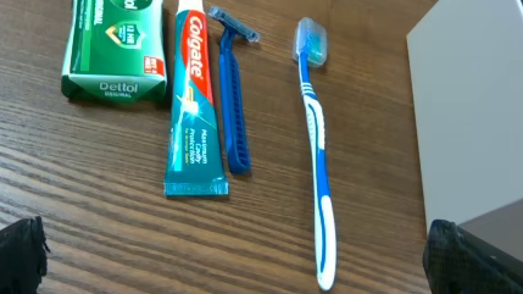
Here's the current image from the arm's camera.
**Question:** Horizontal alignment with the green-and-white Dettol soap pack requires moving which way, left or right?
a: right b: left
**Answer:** b

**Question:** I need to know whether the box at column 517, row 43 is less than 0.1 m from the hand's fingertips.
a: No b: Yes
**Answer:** a

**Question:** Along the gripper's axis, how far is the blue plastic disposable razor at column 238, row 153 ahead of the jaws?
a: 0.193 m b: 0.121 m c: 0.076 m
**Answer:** b

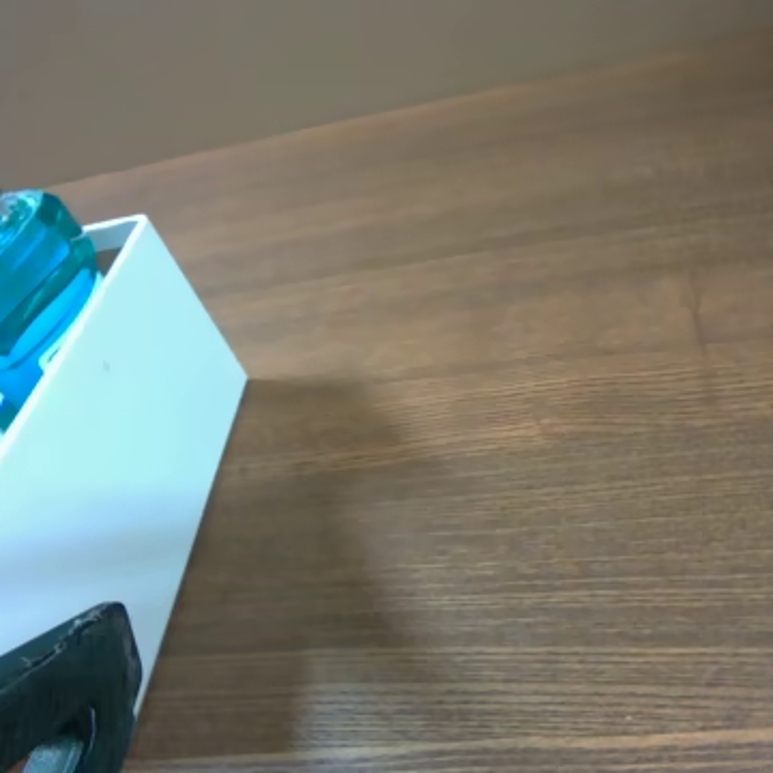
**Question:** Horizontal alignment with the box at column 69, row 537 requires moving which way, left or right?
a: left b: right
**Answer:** a

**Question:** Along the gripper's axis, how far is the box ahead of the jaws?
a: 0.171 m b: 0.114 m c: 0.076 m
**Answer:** b

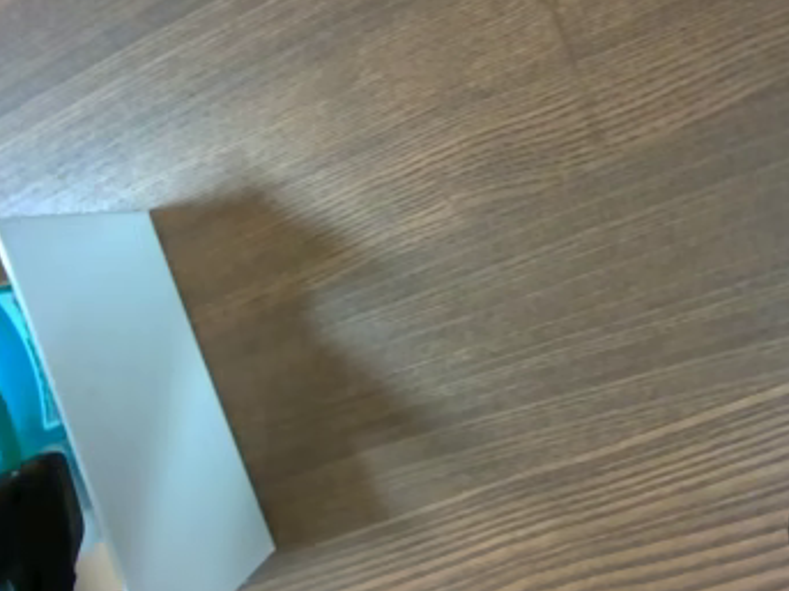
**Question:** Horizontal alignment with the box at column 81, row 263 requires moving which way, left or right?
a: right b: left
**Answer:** b

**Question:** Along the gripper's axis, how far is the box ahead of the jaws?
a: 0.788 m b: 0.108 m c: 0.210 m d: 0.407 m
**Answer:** c

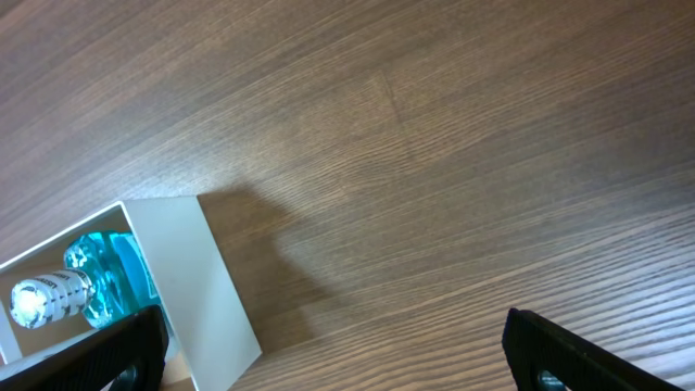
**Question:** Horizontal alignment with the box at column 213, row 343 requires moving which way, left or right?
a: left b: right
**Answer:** a

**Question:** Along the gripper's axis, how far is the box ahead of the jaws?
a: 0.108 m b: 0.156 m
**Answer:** b

